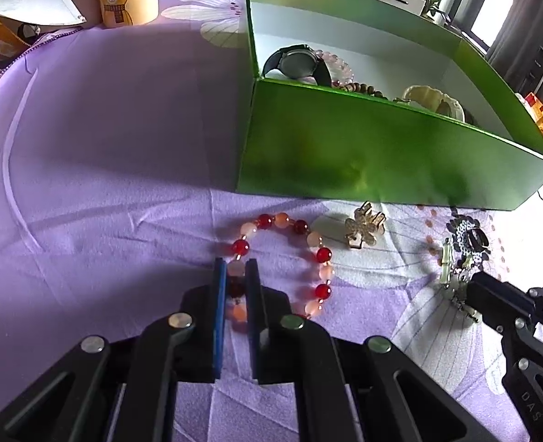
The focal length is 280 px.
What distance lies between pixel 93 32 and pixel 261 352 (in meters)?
0.336

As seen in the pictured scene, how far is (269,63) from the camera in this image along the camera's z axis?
0.619 ft

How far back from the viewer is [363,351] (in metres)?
0.073

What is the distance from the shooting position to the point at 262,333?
80 millimetres

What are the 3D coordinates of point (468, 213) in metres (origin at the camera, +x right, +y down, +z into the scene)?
(0.160, -0.002, 0.187)

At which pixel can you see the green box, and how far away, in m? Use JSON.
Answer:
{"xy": [349, 147], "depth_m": 0.122}

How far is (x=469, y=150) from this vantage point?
0.411ft

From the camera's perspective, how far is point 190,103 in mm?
178

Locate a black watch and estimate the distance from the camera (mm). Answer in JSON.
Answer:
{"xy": [296, 62], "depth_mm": 199}

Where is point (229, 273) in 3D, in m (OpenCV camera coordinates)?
(-0.019, 0.025, 0.130)

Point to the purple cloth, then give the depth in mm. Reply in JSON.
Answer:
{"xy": [73, 180], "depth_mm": 132}

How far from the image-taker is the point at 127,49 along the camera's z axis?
0.657 feet

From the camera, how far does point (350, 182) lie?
147 millimetres

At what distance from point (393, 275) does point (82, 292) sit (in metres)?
0.161

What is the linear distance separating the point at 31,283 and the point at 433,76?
443 millimetres

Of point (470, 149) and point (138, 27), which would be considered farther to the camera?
point (138, 27)

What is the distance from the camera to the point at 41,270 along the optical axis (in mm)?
105

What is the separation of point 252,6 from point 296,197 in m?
0.205

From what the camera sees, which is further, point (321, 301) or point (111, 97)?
point (111, 97)

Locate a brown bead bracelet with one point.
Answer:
(360, 88)

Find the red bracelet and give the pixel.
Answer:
(282, 262)

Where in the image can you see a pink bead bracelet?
[340, 65]

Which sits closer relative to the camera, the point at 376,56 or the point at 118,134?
the point at 118,134
